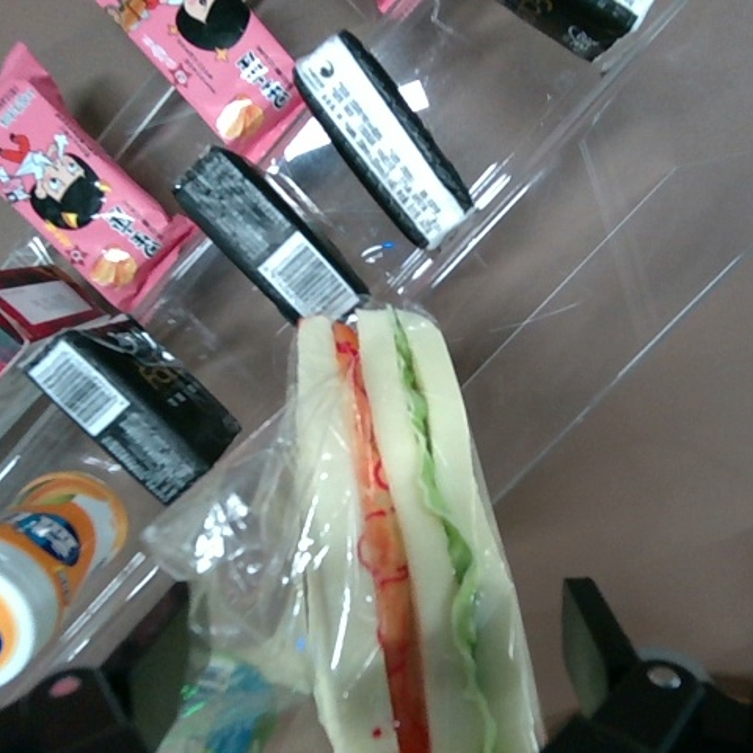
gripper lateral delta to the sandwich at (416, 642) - Right by 0.7 centimeters.
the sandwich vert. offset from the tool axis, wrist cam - Down by 1.2 centimeters.
